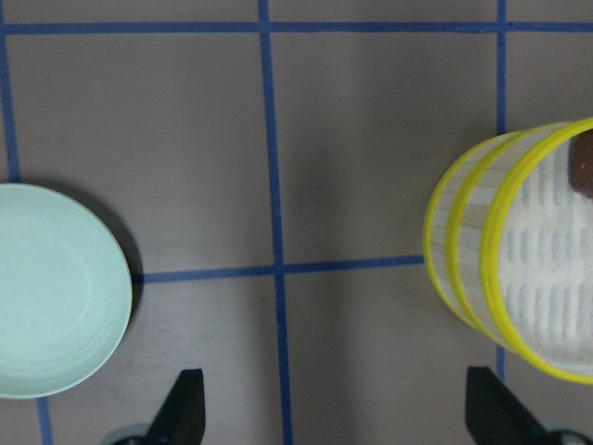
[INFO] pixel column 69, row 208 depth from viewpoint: 39.4 centimeters.
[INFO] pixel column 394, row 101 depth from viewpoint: 43.7 centimeters.
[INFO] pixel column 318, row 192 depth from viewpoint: 43.7 centimeters.
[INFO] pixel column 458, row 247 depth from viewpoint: 37.9 centimeters.
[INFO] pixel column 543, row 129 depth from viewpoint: 36.4 centimeters.
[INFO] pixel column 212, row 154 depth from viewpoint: 42.1 centimeters.
